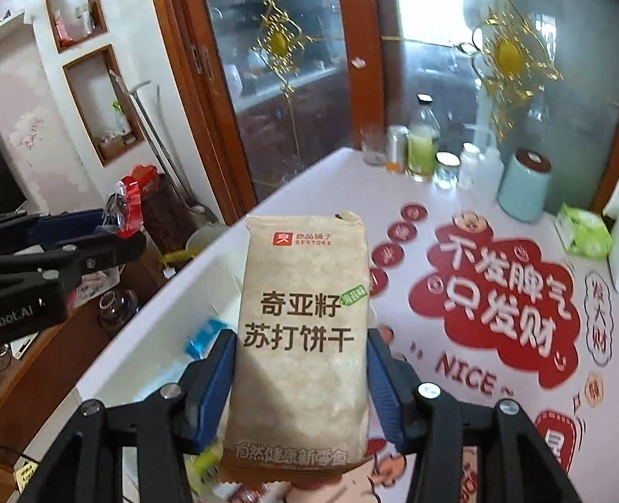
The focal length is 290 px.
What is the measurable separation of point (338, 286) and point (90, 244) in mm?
120

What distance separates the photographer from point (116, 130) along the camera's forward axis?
1.201 meters

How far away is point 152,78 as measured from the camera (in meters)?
1.065

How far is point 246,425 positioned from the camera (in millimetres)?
94

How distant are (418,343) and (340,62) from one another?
718mm

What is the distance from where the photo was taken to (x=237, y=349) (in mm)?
110

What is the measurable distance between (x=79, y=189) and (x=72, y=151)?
0.217m

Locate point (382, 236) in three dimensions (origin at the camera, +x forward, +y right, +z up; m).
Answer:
(0.519, 0.136, 0.029)

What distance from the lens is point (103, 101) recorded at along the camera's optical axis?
107.9 centimetres

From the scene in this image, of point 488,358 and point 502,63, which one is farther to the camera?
point 502,63

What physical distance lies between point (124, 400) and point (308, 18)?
949 millimetres

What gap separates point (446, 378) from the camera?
1.045 ft

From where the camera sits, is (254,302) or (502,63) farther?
(502,63)

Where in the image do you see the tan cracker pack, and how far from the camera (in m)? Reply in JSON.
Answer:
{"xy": [300, 308], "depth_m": 0.118}

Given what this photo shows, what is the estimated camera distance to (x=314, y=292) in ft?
0.399

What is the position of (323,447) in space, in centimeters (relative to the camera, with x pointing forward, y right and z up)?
(9.0, 0.6, -7.3)

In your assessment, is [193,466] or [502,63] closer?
[193,466]

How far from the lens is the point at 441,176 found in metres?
0.609
